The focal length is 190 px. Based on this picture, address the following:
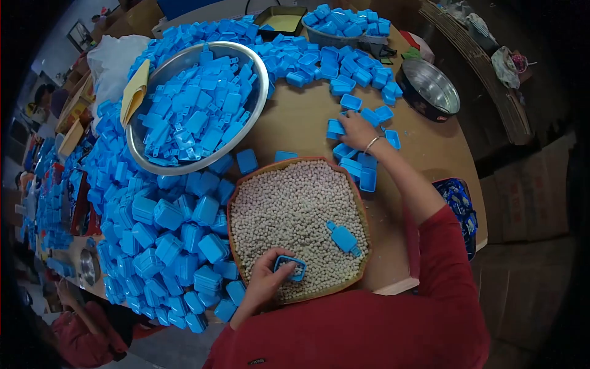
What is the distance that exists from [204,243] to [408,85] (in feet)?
2.408

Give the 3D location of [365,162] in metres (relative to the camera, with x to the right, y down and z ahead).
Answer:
(0.175, -0.072, 0.442)

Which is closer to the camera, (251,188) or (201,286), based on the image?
(201,286)

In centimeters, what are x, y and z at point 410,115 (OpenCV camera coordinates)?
(38.8, -25.7, 51.2)

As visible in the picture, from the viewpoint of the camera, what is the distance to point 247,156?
422mm

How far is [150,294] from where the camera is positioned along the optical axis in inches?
12.82

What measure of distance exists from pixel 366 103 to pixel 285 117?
0.254m

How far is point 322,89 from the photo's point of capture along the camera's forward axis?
51.8cm

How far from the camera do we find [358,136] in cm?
38.0

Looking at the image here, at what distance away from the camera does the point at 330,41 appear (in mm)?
491

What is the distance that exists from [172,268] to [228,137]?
1.052 feet

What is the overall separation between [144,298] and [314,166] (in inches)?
23.48

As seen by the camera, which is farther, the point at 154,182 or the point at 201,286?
the point at 154,182

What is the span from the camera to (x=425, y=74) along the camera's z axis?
525 millimetres

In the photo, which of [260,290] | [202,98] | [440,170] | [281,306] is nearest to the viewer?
[260,290]

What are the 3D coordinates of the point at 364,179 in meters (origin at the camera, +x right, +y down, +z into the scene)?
(0.167, -0.029, 0.429)

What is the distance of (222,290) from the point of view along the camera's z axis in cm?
35.9

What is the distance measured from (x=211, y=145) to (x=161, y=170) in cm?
12.9

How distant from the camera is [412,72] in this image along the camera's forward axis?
0.534 m

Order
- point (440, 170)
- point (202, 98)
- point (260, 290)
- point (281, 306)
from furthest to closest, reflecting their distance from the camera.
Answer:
point (440, 170), point (202, 98), point (281, 306), point (260, 290)

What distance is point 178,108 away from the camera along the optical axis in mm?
366

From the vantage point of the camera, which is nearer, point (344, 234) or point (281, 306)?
point (281, 306)

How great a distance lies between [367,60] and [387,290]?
2.348ft
